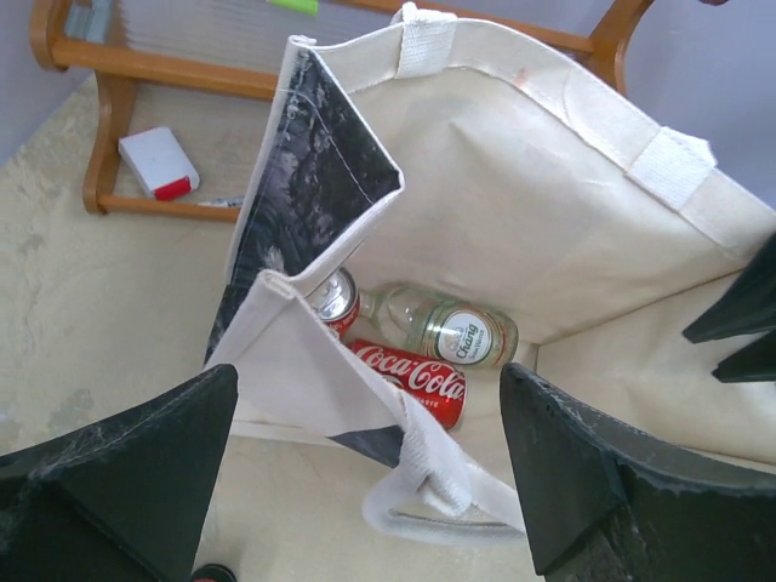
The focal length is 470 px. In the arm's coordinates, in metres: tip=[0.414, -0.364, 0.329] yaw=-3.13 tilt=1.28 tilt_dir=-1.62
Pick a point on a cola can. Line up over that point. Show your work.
Cola can: at (432, 381)
Going straight down, the gripper lands at: (310, 469)
Gap right in the picture ≈ 0.095 m
Gap up in the picture ≈ 0.067 m
Picture right, in the arm's axes = (cos(yaw), sin(yaw)) = (cos(-3.13), sin(-3.13)) = (-1.000, -0.012)
Picture up, in the arm's axes = (-sin(yaw), cos(yaw)) = (0.012, -1.000)
Move = gap right × picture right + gap up × picture up = 0.095 × (-1.000, -0.012) + 0.067 × (0.012, -1.000) = (-0.094, -0.068) m
Goal = tip + move = (0.414, -0.364) + (-0.094, -0.068) = (0.320, -0.432) m
Length of the move = √((-0.094)² + (-0.068)²) = 0.116 m
Already lined up (within 0.02 m)? 0.116 ≥ 0.02, so no
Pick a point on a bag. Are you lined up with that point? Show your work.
Bag: at (443, 154)
Going straight down, the gripper lands at: (310, 469)
Gap right in the picture ≈ 0.057 m
Gap up in the picture ≈ 0.168 m
Picture right, in the arm's axes = (cos(yaw), sin(yaw)) = (cos(-3.13), sin(-3.13)) = (-1.000, -0.012)
Picture up, in the arm's axes = (-sin(yaw), cos(yaw)) = (0.012, -1.000)
Move = gap right × picture right + gap up × picture up = 0.057 × (-1.000, -0.012) + 0.168 × (0.012, -1.000) = (-0.055, -0.169) m
Goal = tip + move = (0.414, -0.364) + (-0.055, -0.169) = (0.359, -0.533) m
Length of the move = √((-0.055)² + (-0.169)²) = 0.178 m
Lined up (within 0.02 m)? 0.178 ≥ 0.02, so no
